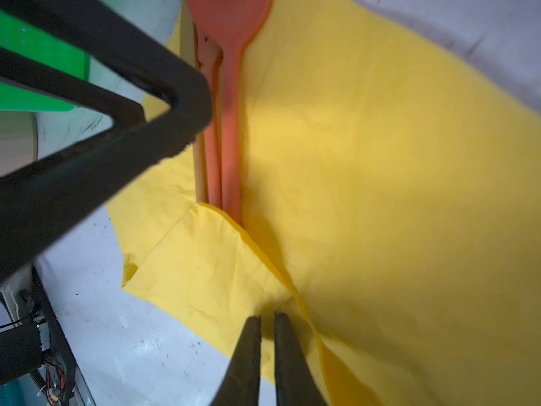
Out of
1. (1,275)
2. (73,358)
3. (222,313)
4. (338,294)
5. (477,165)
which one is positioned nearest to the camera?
(1,275)

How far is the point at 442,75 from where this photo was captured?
6.1 centimetres

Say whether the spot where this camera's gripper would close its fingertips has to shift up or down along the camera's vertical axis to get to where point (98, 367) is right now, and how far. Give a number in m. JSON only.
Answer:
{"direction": "down", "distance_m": 0.111}

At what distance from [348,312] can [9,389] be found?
0.90 metres

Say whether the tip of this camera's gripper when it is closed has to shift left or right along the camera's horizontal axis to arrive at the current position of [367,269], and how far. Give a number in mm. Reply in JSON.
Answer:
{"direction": "right", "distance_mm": 34}

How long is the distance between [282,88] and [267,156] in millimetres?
25

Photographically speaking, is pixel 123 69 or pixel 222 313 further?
pixel 222 313

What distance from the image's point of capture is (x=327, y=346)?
8.2 centimetres

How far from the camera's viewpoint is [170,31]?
135mm

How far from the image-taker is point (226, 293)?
0.10 m

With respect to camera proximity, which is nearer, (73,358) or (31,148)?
(73,358)

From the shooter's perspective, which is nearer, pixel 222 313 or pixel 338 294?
pixel 338 294

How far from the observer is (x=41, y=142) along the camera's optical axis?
341 mm

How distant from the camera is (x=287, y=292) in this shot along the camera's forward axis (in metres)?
0.09

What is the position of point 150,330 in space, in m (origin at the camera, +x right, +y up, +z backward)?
(-0.089, -0.087, -0.167)

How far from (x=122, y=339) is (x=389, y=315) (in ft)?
0.73

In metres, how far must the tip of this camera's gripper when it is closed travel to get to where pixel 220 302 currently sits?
0.02

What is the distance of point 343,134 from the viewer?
2.98 inches

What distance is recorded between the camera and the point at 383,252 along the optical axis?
0.07 m

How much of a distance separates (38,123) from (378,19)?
0.49 metres

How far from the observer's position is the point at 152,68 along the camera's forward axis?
5.9cm

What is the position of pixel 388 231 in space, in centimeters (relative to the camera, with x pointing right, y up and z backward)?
(3.6, -0.8, -7.0)

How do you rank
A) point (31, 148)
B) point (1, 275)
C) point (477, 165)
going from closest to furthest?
point (1, 275) < point (477, 165) < point (31, 148)

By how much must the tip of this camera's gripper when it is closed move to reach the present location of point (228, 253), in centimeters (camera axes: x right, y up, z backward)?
(-1.5, 2.7, -0.4)

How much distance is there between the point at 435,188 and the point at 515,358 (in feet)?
0.14

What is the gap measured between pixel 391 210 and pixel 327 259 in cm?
2.6

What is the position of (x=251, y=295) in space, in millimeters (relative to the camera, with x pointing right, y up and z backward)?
(-8, -36, -95)
